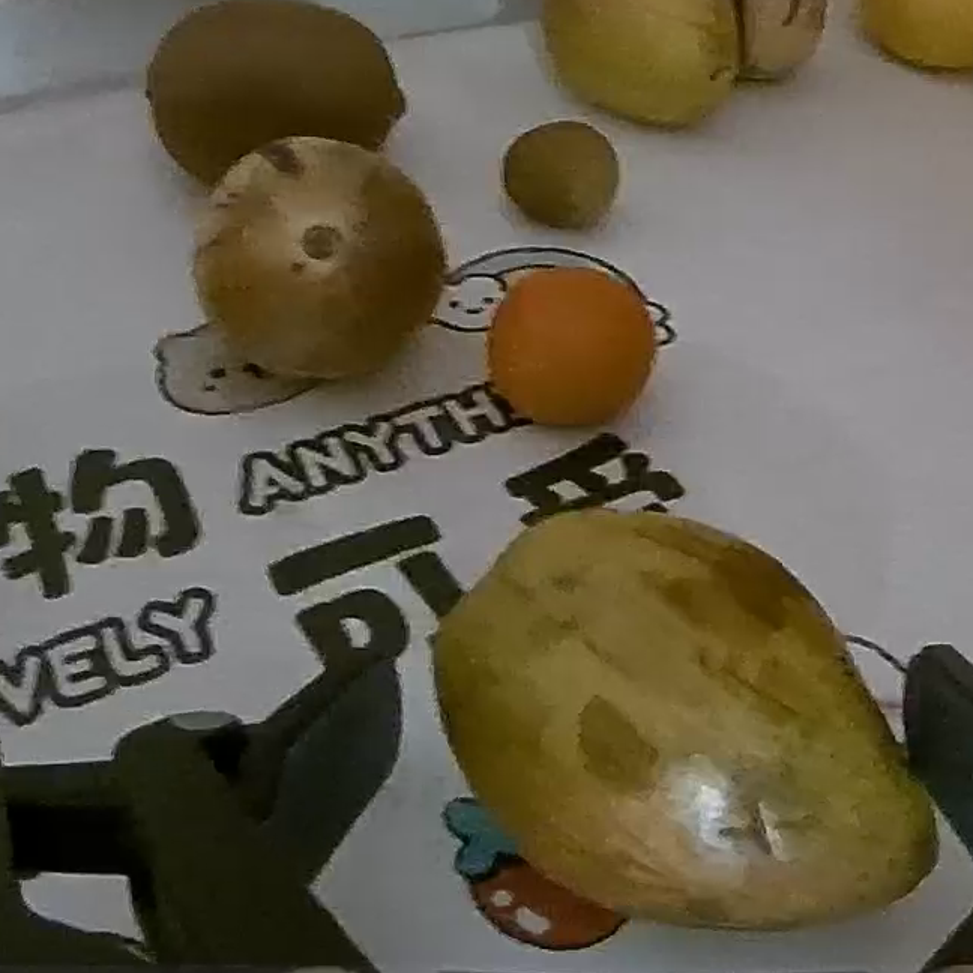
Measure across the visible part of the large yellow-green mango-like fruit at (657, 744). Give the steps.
True size ≈ 4.6 cm
Edges: (502, 830), (844, 642)
Apparent size = √((844 - 502)² + (830 - 642)²) = 390 px
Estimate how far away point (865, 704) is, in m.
0.128
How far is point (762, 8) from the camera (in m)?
0.331
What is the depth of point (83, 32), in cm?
28.5
